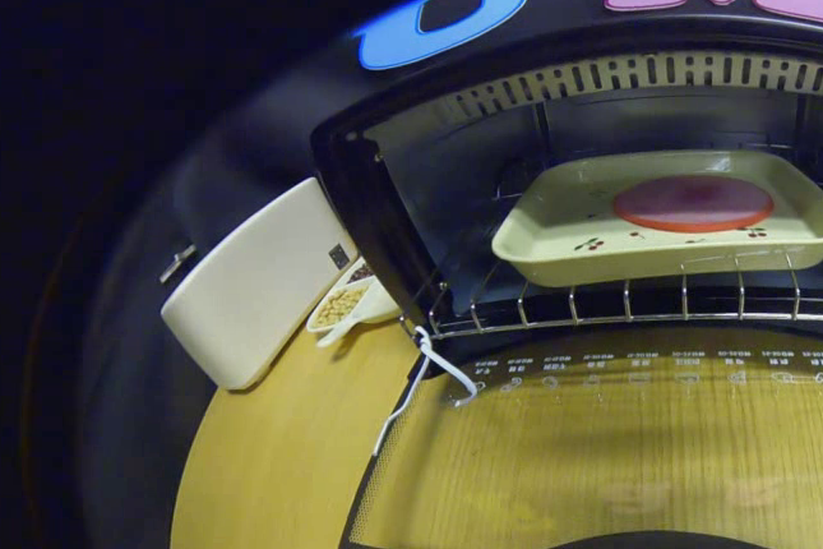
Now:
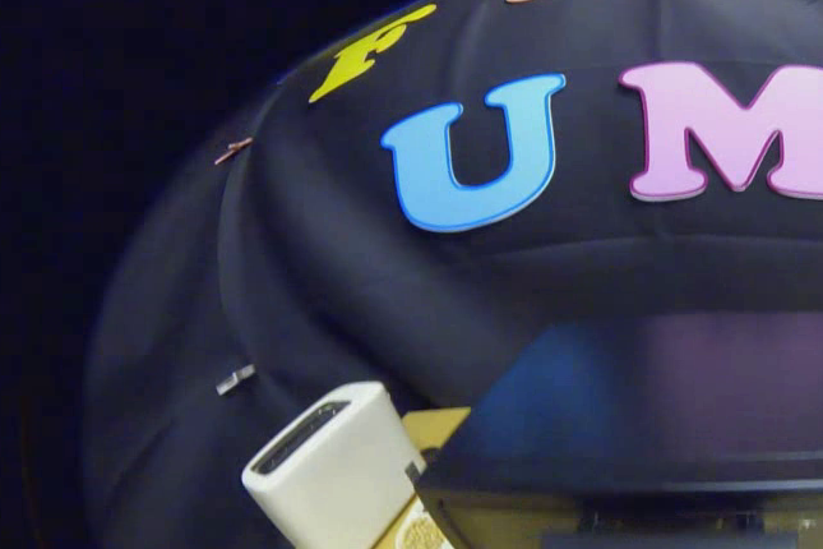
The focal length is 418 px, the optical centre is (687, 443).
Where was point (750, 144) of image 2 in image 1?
out of view
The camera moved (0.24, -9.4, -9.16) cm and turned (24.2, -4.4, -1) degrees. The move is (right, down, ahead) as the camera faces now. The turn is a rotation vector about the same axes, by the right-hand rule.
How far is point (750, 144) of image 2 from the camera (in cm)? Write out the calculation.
In image 1: out of view, so can't triangulate
Depth by eye ≈ 49.5 cm
